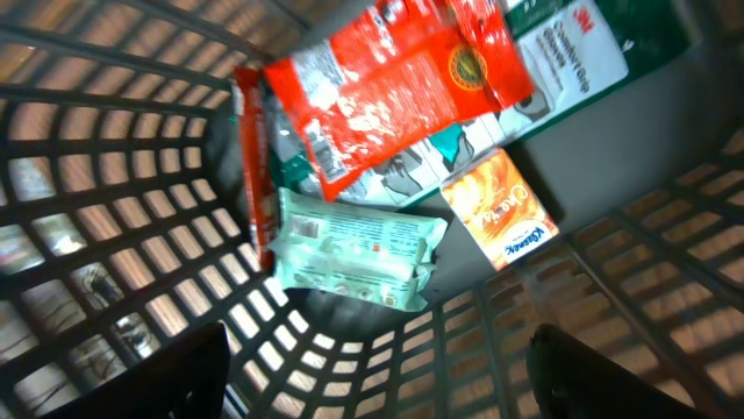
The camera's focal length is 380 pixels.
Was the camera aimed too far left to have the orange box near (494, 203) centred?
yes
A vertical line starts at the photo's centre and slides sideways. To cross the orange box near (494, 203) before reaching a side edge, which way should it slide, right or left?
right
